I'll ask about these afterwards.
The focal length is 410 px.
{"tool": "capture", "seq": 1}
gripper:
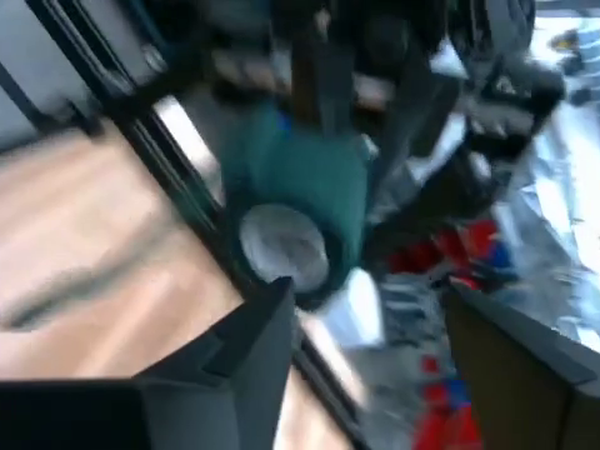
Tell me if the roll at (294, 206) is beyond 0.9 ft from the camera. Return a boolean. false
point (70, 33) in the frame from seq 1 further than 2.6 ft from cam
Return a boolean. false
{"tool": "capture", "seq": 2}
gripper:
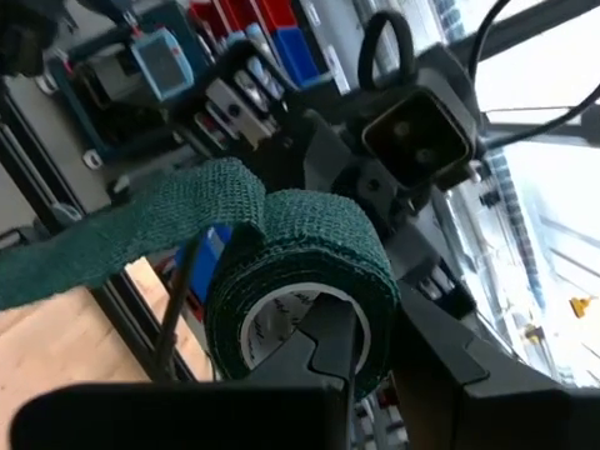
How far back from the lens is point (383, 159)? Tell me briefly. 0.7 ft, roughly.
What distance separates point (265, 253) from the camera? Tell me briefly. About 0.3 ft.
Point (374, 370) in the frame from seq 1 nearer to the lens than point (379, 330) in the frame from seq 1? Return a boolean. false
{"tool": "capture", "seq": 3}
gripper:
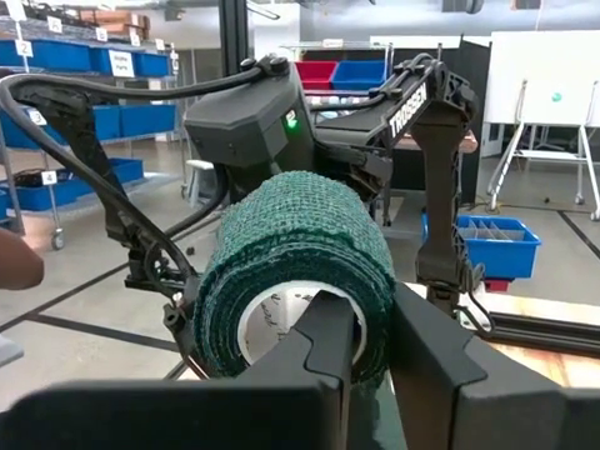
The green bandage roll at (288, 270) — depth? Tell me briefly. 0.3 ft, roughly.
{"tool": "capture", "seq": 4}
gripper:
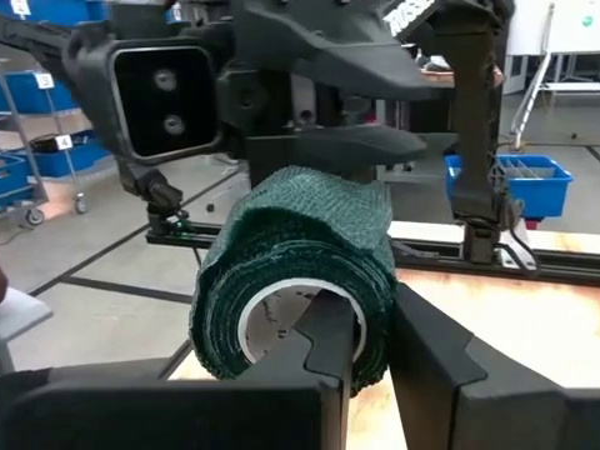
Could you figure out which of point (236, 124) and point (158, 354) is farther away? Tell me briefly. That's point (158, 354).
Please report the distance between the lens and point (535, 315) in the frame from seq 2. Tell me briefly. 13.7 ft or so.
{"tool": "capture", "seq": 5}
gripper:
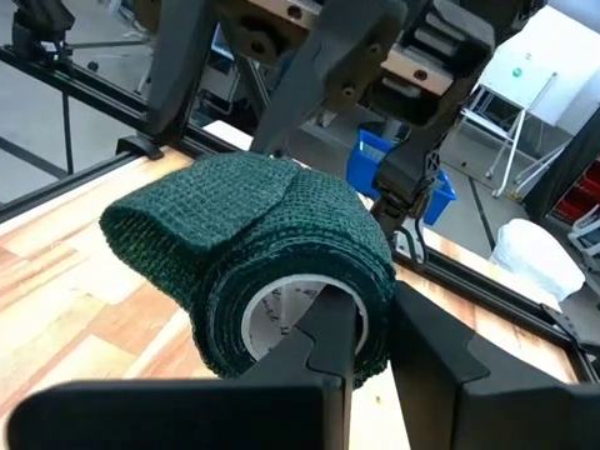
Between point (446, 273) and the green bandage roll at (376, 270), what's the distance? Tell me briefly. About 1.9 ft apart.
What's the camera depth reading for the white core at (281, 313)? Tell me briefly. About 0.3 ft.
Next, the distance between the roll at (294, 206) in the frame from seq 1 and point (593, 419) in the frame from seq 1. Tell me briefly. Close to 0.3 ft.
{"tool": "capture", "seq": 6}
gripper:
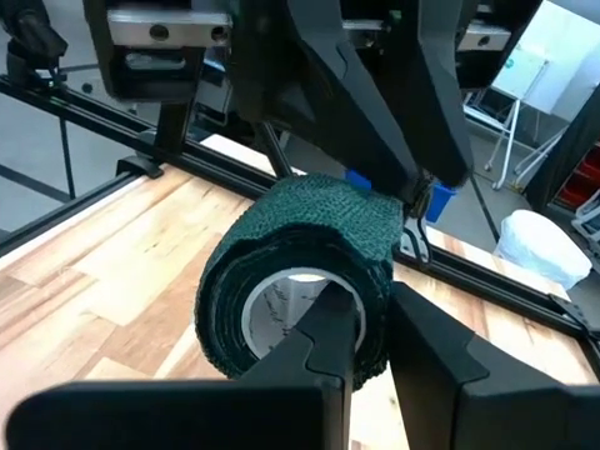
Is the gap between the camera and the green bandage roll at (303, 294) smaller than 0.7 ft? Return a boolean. true
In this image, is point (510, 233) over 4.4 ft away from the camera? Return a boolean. true
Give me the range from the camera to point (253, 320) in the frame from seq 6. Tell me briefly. Somewhere near 0.4 ft.
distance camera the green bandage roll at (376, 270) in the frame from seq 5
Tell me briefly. About 0.3 ft from the camera.
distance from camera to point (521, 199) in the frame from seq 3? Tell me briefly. Maybe 14.0 ft.
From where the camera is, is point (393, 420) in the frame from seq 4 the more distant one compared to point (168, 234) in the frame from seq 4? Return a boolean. false
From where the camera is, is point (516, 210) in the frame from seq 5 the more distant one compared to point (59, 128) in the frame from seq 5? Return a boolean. true
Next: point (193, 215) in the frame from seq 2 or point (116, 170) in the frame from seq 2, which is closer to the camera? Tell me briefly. Looks like point (193, 215) in the frame from seq 2.
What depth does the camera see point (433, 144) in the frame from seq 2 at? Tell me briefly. 0.7 ft.
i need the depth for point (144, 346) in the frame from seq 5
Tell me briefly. Somewhere near 1.2 ft.
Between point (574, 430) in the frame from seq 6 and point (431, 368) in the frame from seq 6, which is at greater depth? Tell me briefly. I think point (431, 368) in the frame from seq 6.
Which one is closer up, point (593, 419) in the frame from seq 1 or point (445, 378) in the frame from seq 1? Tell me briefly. Point (593, 419) in the frame from seq 1.
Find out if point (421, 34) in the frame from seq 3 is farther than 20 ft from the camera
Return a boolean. false
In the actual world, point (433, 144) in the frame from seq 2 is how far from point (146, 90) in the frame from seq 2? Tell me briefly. About 7.8 ft, straight-line.
